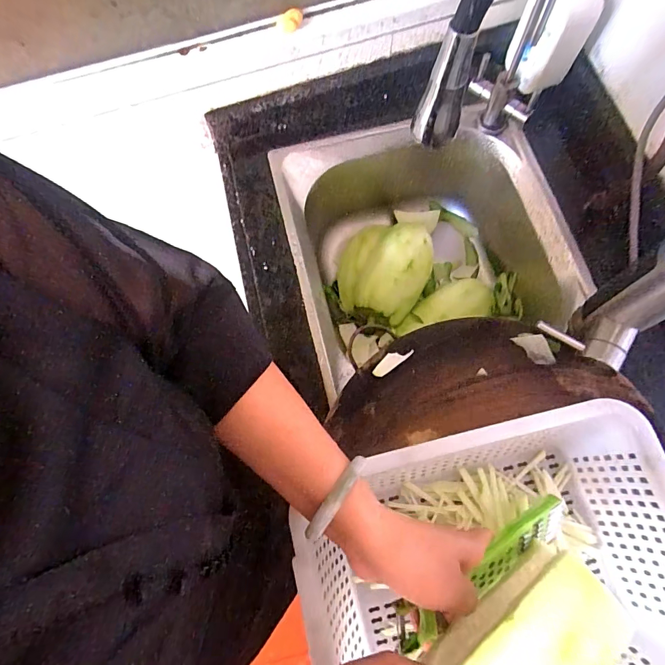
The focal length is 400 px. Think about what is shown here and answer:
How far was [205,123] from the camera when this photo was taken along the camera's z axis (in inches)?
22.88

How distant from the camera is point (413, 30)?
556 millimetres

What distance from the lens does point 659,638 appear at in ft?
1.13

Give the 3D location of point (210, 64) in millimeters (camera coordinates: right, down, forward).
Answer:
(-161, -353, 529)

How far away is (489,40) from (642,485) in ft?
1.96

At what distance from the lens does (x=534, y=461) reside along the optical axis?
413mm

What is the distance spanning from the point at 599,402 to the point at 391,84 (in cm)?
51.3

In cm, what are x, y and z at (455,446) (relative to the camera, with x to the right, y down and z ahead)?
(10.5, 9.8, 34.3)

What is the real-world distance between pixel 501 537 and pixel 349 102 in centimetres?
59.2

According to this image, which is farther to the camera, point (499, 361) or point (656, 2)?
point (656, 2)

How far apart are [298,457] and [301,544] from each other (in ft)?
0.33

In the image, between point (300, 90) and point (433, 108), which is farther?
point (300, 90)

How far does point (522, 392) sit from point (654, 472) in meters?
0.14

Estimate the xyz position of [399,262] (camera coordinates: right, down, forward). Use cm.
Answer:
(10.6, -10.9, 63.2)

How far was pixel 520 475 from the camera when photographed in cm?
41.3

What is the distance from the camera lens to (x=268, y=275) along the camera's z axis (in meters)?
0.55

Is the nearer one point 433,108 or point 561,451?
point 433,108

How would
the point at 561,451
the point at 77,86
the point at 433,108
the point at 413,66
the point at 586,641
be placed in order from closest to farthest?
the point at 586,641
the point at 433,108
the point at 561,451
the point at 77,86
the point at 413,66

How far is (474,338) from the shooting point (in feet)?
1.51

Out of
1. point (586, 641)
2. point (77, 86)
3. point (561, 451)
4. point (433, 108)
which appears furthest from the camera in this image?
point (77, 86)

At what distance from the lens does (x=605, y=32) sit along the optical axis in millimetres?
576

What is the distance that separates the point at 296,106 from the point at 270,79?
4.8 cm

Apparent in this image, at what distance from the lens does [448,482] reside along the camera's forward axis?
0.41 metres
